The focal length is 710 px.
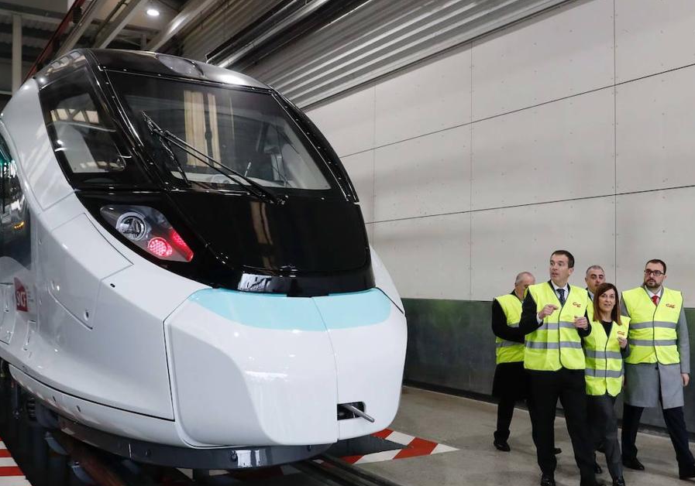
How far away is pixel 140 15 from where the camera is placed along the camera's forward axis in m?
13.8

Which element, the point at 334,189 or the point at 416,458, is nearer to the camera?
the point at 334,189

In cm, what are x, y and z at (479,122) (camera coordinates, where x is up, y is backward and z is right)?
(140, -820, 153)

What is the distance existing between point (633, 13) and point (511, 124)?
67.8 inches

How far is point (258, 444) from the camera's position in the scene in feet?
11.1

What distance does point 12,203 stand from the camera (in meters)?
4.79

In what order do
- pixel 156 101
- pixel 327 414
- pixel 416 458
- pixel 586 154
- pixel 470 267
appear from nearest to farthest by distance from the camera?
1. pixel 327 414
2. pixel 156 101
3. pixel 416 458
4. pixel 586 154
5. pixel 470 267

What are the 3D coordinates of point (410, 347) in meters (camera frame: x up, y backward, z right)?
(-1.37, -9.27, 0.83)

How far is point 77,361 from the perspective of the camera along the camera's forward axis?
3855mm

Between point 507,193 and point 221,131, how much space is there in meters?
4.15

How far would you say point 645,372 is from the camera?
512cm

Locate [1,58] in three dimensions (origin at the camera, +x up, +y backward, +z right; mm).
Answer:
(4451, -17502, -8316)

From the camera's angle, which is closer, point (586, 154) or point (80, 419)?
point (80, 419)

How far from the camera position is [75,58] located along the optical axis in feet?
15.5

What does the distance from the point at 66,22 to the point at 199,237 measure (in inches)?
319

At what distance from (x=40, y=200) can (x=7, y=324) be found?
4.22ft

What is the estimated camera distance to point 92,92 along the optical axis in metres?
4.35

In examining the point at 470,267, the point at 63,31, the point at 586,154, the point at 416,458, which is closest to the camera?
the point at 416,458

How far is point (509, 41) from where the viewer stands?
308 inches

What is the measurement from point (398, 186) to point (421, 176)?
0.51m

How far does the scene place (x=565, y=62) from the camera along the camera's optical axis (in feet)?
23.5

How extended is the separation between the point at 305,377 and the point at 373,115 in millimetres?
7189

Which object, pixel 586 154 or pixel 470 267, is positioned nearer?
pixel 586 154
